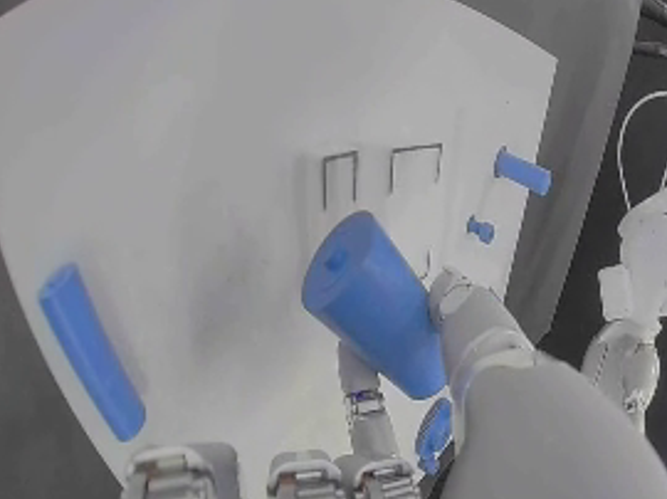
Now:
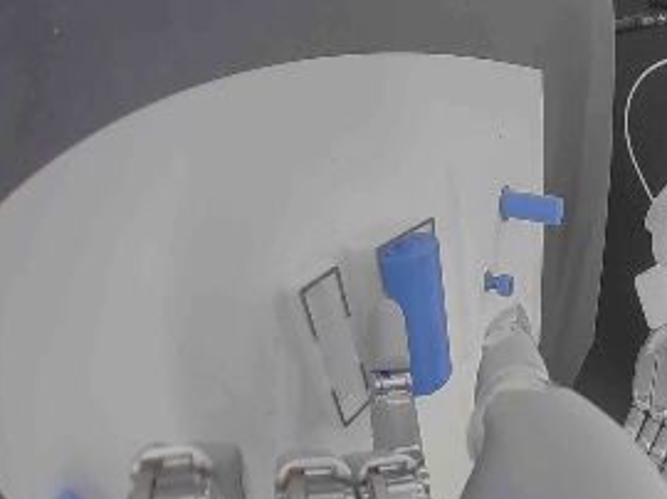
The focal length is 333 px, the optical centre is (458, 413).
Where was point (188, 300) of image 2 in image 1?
[227, 133]
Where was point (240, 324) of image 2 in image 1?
[264, 173]
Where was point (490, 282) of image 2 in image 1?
[473, 226]
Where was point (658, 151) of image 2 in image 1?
[644, 168]
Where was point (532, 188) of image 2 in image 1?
[526, 156]
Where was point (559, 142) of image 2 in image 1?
[557, 126]
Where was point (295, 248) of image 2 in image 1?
[323, 126]
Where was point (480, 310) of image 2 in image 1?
[458, 246]
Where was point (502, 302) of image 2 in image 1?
[480, 249]
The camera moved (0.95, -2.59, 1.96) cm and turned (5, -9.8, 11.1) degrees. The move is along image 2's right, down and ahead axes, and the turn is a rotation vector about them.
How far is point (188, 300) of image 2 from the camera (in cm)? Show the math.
Same point in image 1: (227, 133)
Lens distortion: too large to triangulate
Estimated depth ≈ 8.6 cm
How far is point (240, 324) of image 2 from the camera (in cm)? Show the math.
Same point in image 1: (264, 173)
Lens distortion: too large to triangulate
Estimated depth ≈ 10.5 cm
